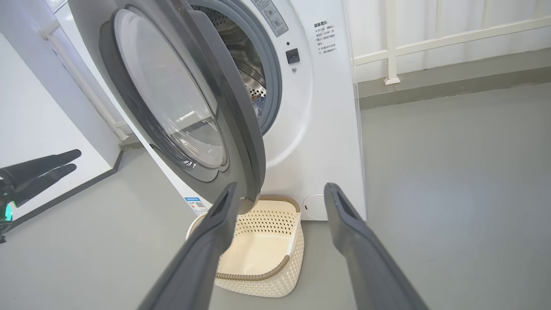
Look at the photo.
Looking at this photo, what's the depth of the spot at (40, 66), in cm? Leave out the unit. 125.7
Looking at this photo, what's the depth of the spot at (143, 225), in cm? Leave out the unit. 85.9
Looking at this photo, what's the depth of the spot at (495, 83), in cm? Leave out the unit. 90.6
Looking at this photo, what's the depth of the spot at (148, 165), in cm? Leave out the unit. 142.4
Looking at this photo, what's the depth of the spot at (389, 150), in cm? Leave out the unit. 78.5
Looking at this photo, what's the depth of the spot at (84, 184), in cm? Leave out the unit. 143.6
